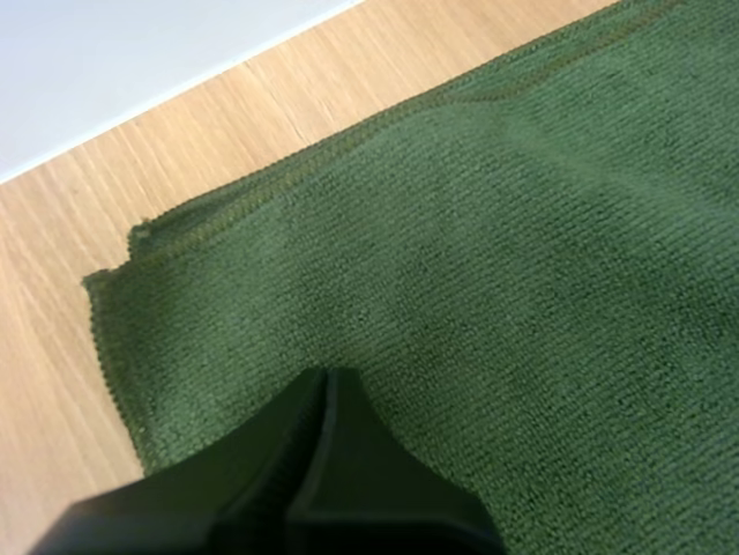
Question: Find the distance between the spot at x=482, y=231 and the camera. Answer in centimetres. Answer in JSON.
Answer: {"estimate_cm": 13.6}

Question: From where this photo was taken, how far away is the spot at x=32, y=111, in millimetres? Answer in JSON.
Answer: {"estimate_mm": 149}

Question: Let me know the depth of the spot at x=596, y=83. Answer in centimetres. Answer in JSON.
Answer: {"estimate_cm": 14.7}

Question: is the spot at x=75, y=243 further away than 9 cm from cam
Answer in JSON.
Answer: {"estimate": true}

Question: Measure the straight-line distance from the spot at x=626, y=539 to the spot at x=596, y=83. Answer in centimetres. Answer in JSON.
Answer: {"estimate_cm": 13.5}

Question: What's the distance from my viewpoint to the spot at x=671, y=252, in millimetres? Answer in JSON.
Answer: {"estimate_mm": 129}

